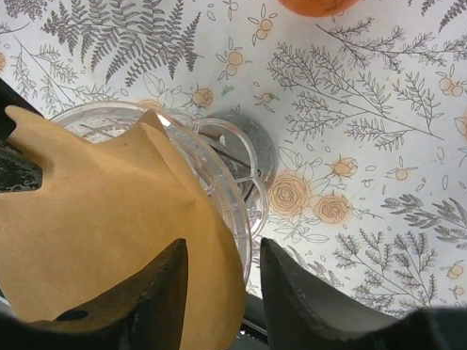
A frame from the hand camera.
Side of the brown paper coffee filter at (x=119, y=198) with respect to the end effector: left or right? left
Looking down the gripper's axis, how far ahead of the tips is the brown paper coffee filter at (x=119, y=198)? 2.0 cm
